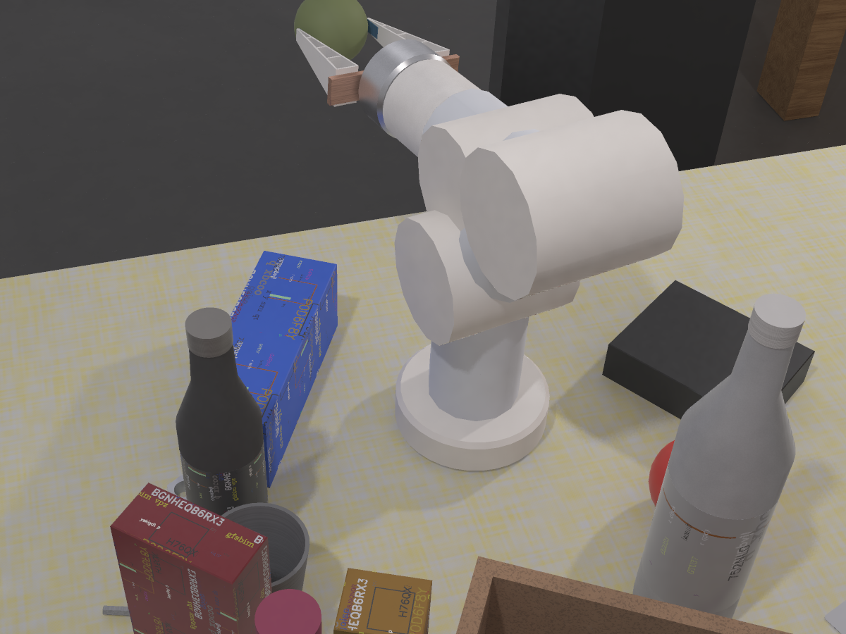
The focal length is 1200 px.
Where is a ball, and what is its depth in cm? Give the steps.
Position in the image: (334, 24)
Edges: (299, 8), (367, 35)
Span in the image = sqrt((367 - 299)^2 + (35 - 8)^2) = 73 px
Physical span ≈ 6.4 cm
Distance = focal length * physical span / span in the image = 1200 * 6.4 / 73 = 105.2 cm
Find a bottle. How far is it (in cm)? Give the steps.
Position in the image: (725, 473)
Edges: (676, 435), (790, 468)
Span in the image = sqrt((790 - 676)^2 + (468 - 435)^2) = 119 px
Physical span ≈ 7.4 cm
Distance = focal length * physical span / span in the image = 1200 * 7.4 / 119 = 74.6 cm
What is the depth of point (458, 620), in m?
0.890
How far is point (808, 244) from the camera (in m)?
1.234
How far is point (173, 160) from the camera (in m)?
2.527
